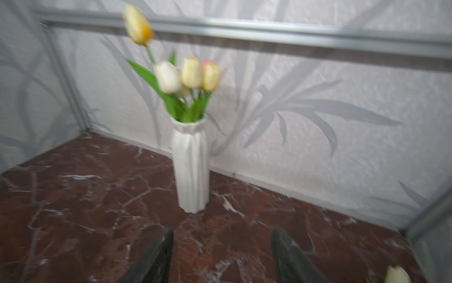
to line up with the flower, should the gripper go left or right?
left
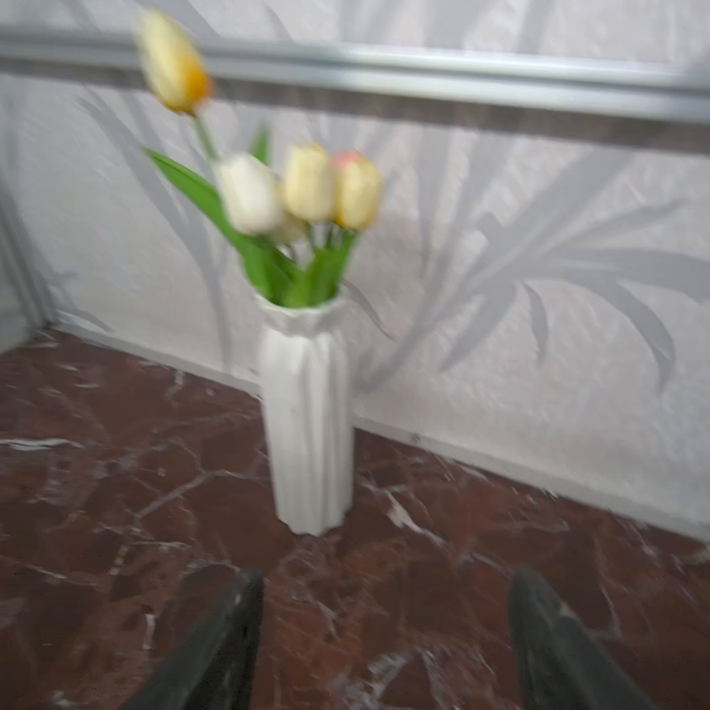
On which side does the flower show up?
left
